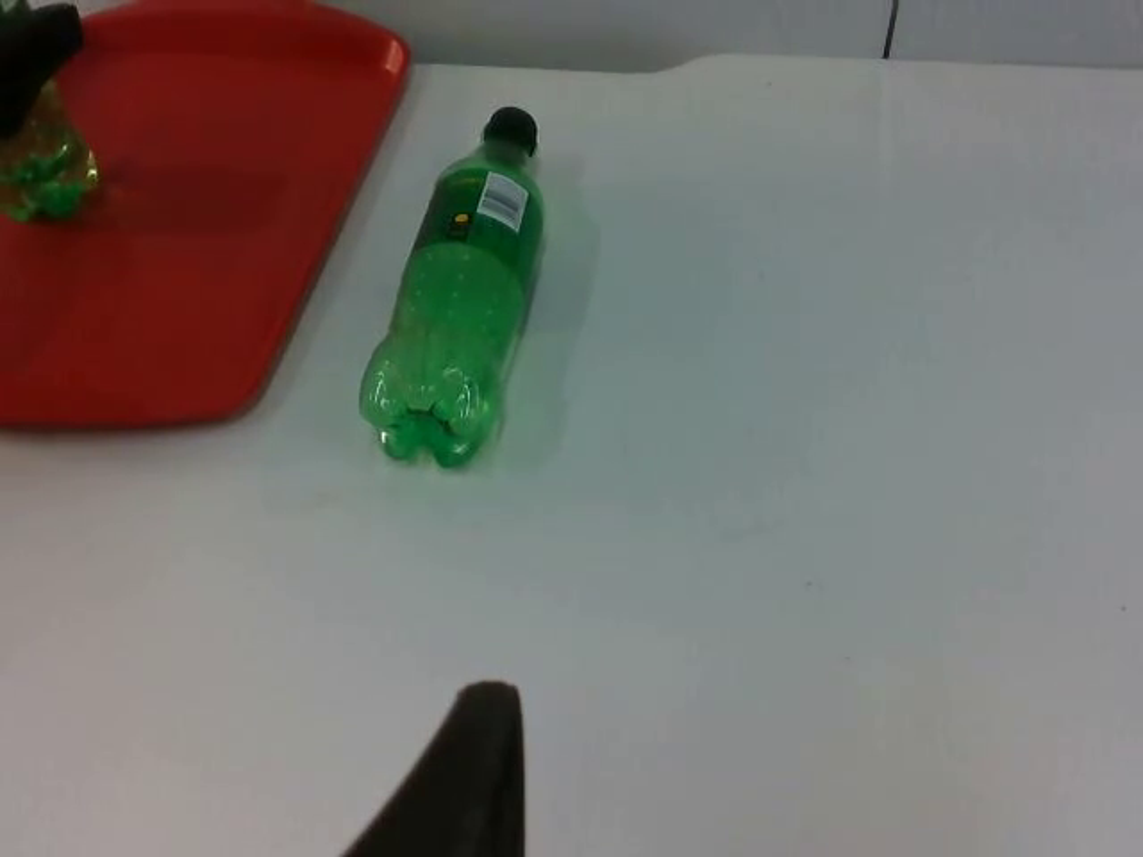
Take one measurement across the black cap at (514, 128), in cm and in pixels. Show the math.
True span ≈ 2.8 cm
Edges: (489, 120), (537, 135)
Apparent span = √((537 - 489)² + (135 - 120)²) = 50 px
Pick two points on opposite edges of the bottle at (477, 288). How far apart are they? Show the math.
True span ≈ 6.2 cm
Edges: (404, 270), (527, 301)
Apparent span = √((527 - 404)² + (301 - 270)²) = 127 px
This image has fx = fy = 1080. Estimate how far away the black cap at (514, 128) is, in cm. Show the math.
Depth = focal length · true span / apparent span = 1080 · 2.8 / 50 = 60.5 cm
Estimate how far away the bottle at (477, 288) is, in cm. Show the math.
Depth = focal length · true span / apparent span = 1080 · 6.2 / 127 = 52.7 cm
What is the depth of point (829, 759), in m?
0.410
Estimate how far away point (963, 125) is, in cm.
66.8
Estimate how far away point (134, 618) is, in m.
0.461
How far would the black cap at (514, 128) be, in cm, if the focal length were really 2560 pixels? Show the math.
Depth = focal length · true span / apparent span = 2560 · 2.8 / 50 = 143.4 cm
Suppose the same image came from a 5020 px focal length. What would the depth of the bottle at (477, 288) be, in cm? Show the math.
Depth = focal length · true span / apparent span = 5020 · 6.2 / 127 = 245.1 cm
